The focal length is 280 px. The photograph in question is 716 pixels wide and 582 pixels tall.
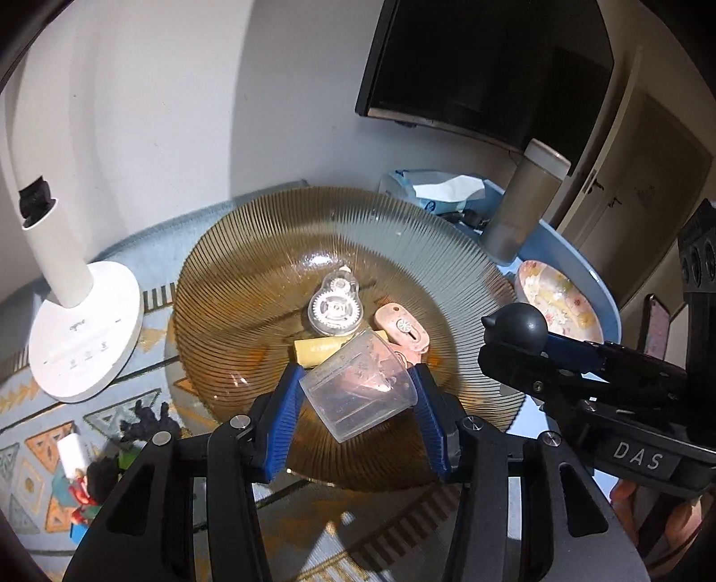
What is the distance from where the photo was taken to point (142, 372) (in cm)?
17.0

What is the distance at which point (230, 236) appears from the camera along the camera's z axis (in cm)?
21.1

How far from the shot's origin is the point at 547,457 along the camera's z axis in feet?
0.178

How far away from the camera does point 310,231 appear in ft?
0.929

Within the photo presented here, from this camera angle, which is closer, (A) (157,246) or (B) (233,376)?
(B) (233,376)

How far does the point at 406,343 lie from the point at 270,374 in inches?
4.62

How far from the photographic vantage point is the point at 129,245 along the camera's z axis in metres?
0.237

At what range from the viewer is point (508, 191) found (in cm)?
33.7

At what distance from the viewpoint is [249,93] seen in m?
0.212

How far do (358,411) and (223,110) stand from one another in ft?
0.972

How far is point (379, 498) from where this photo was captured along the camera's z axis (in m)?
0.156

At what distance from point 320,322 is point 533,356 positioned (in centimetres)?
16.6

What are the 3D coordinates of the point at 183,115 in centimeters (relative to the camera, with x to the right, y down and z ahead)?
(-17.0, -18.3, 18.8)

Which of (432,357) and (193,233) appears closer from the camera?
(432,357)

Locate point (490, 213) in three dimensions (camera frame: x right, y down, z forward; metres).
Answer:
(0.250, -0.158, 0.446)

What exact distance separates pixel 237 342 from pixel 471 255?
0.764ft

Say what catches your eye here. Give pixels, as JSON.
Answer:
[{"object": "clear plastic measuring cup", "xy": [358, 389]}]

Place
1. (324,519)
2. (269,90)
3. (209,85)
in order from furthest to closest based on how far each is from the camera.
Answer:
(269,90), (209,85), (324,519)
